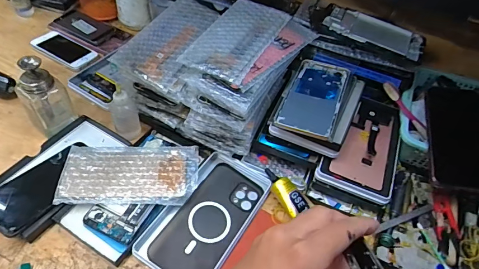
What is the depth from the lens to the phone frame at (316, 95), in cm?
48.8
